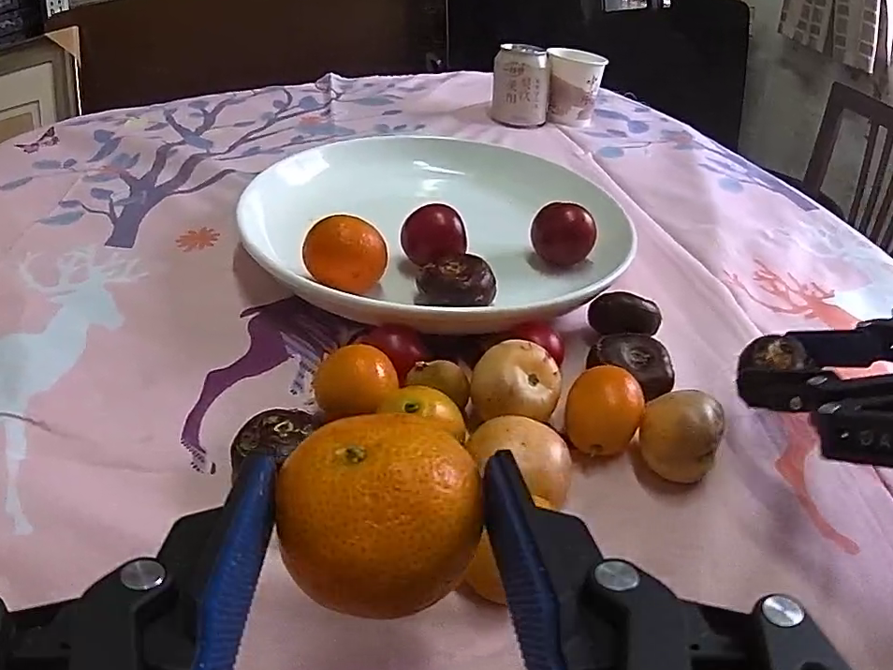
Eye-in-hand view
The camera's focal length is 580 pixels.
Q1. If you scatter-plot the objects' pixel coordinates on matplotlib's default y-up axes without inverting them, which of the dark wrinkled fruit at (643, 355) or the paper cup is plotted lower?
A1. The paper cup

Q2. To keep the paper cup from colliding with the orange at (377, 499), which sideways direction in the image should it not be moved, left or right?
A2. Left

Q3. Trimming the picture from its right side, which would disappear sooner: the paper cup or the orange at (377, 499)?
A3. The paper cup

